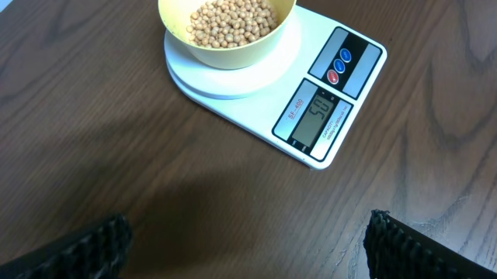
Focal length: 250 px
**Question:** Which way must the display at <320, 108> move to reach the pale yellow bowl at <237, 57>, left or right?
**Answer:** left

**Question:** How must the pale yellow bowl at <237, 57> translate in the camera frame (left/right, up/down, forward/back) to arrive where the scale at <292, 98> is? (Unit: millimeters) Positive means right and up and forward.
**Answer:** [52, -29, 33]

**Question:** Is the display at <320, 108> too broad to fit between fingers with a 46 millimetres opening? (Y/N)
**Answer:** N.

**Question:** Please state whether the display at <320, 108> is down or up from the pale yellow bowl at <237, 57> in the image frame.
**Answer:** down

